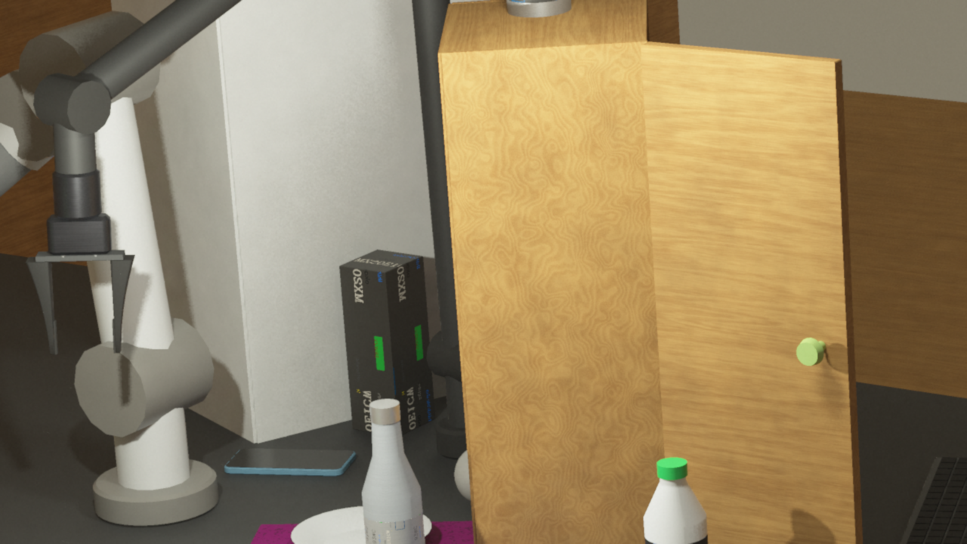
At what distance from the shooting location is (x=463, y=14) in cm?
407.3

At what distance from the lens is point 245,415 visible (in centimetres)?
460.4

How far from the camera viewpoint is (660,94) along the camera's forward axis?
389.4 cm

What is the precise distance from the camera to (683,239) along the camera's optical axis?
392.6cm

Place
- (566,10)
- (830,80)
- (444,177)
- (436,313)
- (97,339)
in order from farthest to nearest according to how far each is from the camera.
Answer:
(97,339)
(436,313)
(444,177)
(566,10)
(830,80)

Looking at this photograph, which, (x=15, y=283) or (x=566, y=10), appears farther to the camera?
(x=15, y=283)

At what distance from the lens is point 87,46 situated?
4229mm

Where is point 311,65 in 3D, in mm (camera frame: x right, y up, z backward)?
(-198, 238, -4529)

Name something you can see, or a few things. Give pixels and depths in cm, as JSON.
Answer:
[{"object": "phone", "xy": [290, 462], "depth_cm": 450.2}, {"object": "box", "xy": [387, 337], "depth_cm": 455.2}]

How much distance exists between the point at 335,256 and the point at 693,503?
853 millimetres

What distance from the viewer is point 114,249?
14.088ft

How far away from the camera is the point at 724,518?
3992 millimetres

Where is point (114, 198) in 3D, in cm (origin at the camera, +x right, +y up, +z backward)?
(-40.1, 8.0, -428.2)

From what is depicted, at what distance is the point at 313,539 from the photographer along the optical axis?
424.4 centimetres

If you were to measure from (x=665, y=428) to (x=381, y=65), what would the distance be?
76.1 centimetres

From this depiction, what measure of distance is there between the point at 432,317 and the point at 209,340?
26.7 cm

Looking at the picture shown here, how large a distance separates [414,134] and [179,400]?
0.48 meters

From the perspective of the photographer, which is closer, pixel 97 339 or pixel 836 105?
pixel 836 105
